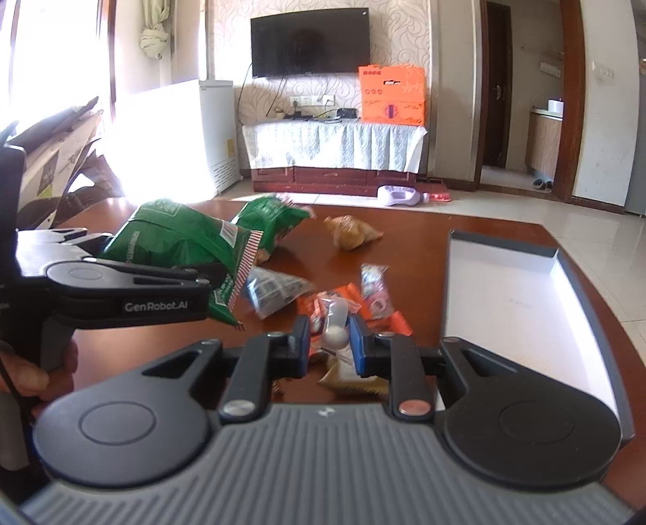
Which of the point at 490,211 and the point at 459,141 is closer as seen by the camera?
the point at 490,211

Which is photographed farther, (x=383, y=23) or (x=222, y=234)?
(x=383, y=23)

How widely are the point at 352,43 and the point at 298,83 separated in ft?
1.76

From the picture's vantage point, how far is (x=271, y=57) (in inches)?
76.59

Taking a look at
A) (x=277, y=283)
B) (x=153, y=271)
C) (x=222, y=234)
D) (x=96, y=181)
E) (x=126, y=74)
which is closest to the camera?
(x=153, y=271)

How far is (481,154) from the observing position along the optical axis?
6.820 ft

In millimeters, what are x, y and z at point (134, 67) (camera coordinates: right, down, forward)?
(-1612, -1504, 1773)

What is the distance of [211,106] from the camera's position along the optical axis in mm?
1808

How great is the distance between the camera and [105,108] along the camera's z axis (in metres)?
1.62

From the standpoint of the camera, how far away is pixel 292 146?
1934 millimetres

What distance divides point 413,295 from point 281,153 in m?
1.83

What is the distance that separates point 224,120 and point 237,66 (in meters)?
0.54

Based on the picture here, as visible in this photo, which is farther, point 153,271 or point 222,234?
point 222,234

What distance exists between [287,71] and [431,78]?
1081 mm

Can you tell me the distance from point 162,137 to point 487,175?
9.686 feet

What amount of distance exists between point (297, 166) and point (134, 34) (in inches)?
74.65

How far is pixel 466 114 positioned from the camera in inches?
76.90

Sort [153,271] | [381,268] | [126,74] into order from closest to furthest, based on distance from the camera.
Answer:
[153,271] → [381,268] → [126,74]

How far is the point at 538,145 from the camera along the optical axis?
2665mm

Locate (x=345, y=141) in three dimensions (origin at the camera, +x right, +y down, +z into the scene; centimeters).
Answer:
(11.5, -67.9, 185.0)

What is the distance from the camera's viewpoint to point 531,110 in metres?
2.75

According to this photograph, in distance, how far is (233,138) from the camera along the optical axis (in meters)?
2.21

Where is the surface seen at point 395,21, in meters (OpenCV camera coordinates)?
(0.502, -1.692, 1.738)
